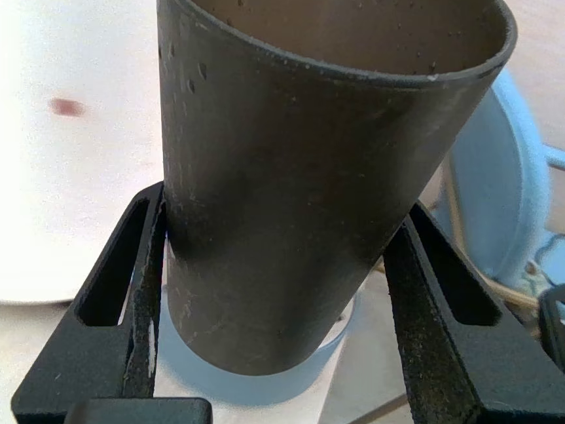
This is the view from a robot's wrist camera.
* **estimated depth of pixel 324,194 (cm):** 9
* **the cup at 308,190 distance from lens (cm):** 9
* **distance pixel 444,329 to pixel 324,194 (cm):** 4
* **pixel 352,383 distance from viewpoint (cm):** 117
* **lens-to-pixel 493,341 distance (cm):** 9
